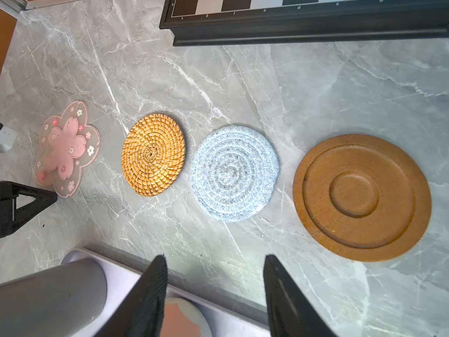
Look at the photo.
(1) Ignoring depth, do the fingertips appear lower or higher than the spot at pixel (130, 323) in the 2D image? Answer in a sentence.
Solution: The fingertips are higher in the 2D image.
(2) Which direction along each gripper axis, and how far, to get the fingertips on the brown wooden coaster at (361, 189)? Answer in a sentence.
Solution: Move the gripper 141 mm right, 34 mm down and 95 mm forward.
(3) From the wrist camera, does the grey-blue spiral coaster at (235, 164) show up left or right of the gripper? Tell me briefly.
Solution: The grey-blue spiral coaster at (235, 164)? right.
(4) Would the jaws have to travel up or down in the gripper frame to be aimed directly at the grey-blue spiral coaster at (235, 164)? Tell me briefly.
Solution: The gripper should go down.
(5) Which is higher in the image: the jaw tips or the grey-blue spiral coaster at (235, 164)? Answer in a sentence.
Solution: In the image, the grey-blue spiral coaster at (235, 164) appears higher than the jaw tips.
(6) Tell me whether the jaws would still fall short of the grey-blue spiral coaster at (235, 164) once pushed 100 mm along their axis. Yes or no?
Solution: Yes
